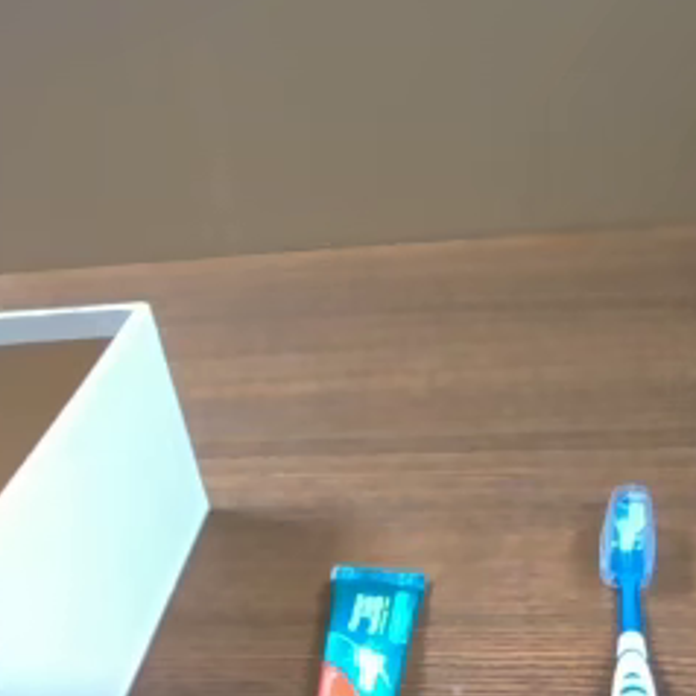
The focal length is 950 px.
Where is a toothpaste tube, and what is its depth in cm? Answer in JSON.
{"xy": [375, 595], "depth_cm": 33.6}
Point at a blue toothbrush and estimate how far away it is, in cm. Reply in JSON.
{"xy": [630, 507], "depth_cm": 34.4}
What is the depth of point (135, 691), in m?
0.325
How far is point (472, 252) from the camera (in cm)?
61.0
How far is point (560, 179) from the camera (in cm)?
61.0
